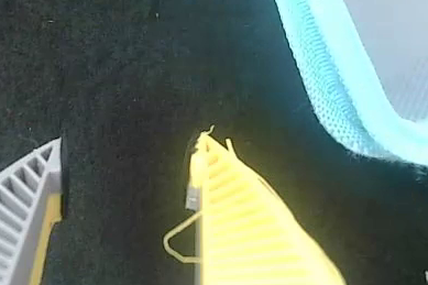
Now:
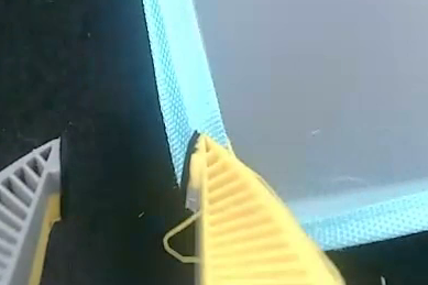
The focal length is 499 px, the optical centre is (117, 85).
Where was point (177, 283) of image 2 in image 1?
hidden
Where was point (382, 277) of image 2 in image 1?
out of view
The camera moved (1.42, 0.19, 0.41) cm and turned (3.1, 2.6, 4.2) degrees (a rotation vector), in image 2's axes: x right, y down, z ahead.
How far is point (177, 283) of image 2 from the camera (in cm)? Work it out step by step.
In image 1: hidden, so can't triangulate
Depth ~ 15.0 cm
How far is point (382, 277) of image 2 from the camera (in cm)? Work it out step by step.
In image 1: out of view, so can't triangulate
Depth ~ 15.1 cm
